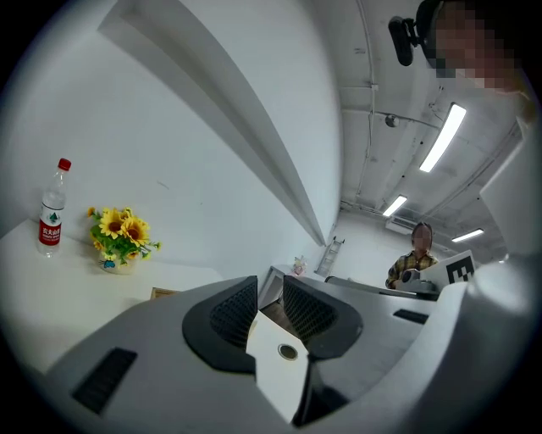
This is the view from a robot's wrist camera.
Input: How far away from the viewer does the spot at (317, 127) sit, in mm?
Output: 861
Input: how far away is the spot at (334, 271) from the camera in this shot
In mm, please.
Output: 3968
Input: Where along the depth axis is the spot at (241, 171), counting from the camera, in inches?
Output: 24.9
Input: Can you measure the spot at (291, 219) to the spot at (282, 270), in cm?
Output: 55.1
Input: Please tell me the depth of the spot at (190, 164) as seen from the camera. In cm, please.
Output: 41.7
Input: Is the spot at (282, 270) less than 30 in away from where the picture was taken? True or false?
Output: false
